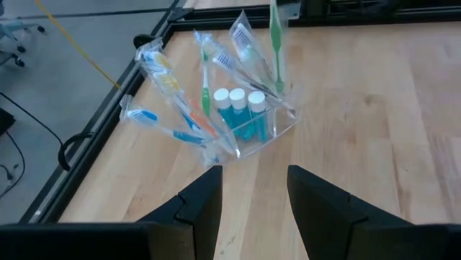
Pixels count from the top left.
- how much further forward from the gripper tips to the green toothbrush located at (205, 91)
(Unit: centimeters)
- roughly 23.9 cm
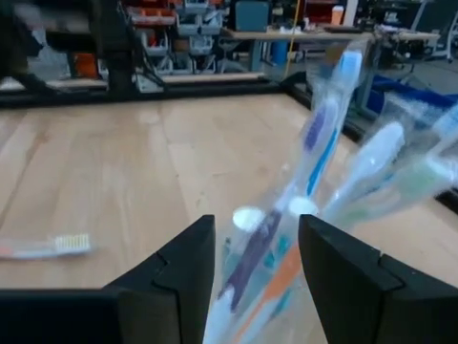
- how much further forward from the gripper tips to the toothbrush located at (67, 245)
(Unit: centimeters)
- roughly 14.5 cm
